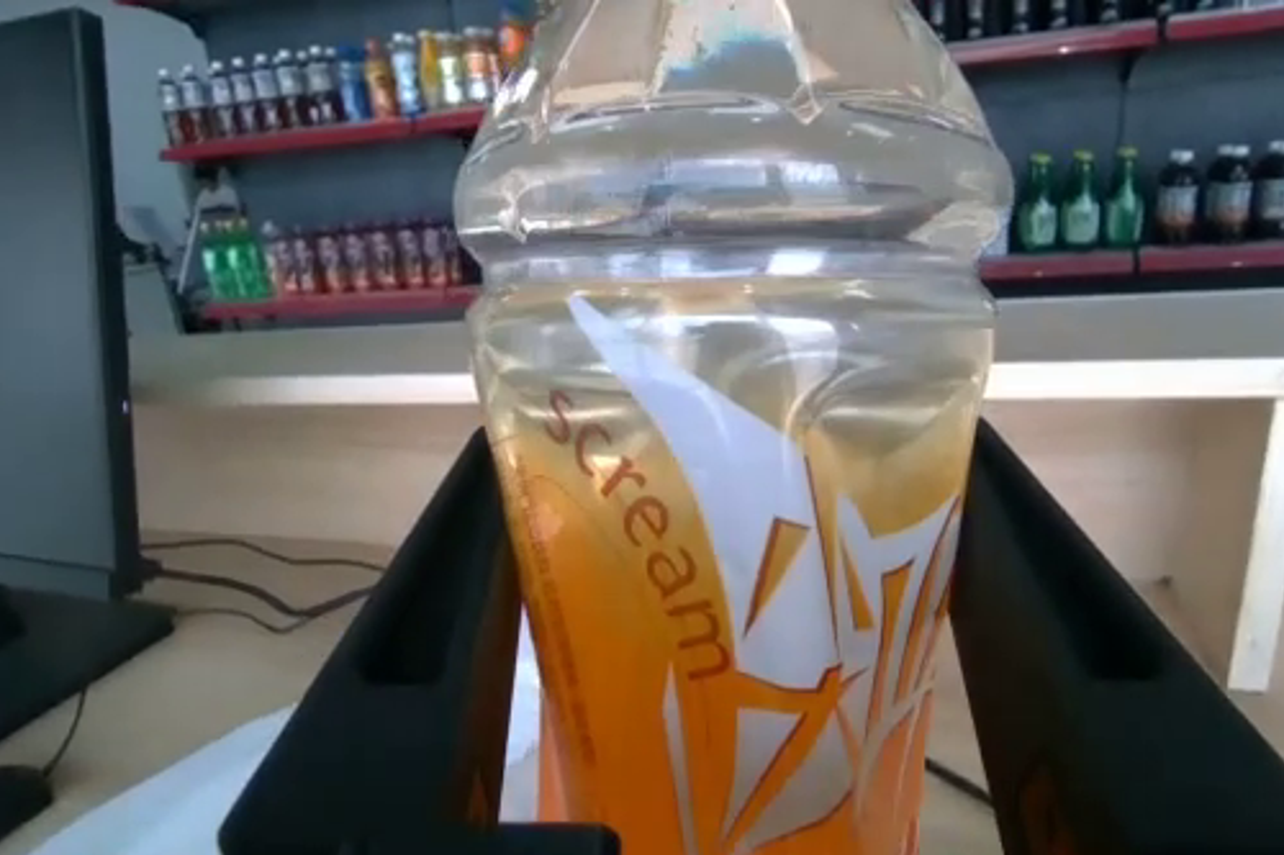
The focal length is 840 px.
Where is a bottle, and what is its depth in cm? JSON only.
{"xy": [1177, 178], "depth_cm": 161.4}
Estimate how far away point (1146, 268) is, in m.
1.654
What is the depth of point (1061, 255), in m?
1.704
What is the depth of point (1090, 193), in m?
1.665
